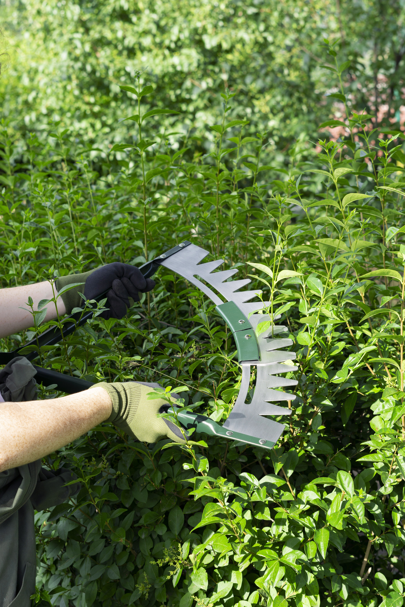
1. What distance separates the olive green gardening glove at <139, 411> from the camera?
90.3 cm
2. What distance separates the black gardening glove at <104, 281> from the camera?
111.7 cm
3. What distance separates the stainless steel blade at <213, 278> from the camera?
105.9 cm
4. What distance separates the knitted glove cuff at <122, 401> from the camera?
91.1 cm
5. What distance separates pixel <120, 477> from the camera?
100.6 cm
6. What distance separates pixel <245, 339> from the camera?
96.9 cm
